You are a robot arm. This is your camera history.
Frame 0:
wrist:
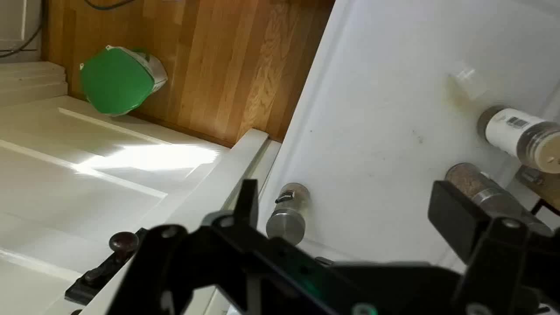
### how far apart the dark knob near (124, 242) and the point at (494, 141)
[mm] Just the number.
688

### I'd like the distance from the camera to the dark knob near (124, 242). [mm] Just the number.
684

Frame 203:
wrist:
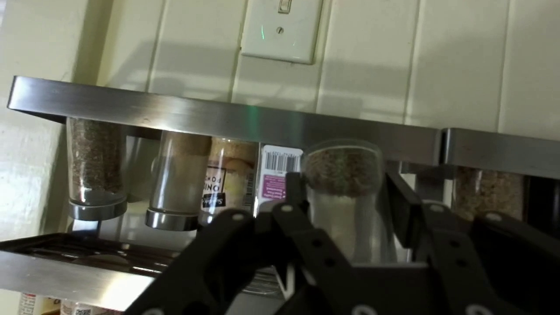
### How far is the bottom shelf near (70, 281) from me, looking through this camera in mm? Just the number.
216

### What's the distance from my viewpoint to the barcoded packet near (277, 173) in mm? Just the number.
237

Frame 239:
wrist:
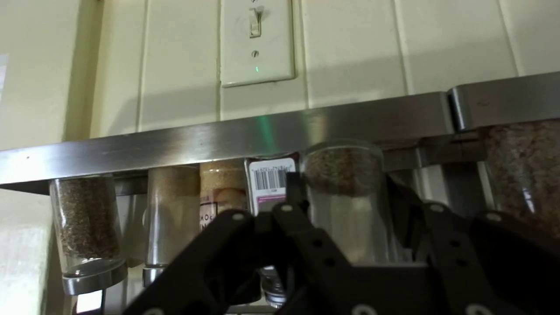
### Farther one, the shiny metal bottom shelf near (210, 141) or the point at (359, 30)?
point at (359, 30)

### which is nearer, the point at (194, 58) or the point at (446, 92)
point at (446, 92)

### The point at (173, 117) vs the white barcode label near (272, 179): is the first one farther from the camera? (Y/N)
Y

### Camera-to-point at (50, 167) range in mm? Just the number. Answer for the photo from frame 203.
292

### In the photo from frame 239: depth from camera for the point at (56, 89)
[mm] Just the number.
314

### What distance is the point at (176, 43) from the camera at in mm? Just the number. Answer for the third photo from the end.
1452

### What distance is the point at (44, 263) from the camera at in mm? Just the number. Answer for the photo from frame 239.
273

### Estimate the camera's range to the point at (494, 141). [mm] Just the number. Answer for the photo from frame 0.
361

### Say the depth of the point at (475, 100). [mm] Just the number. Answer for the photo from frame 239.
170

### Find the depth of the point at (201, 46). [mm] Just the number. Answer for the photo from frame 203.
315

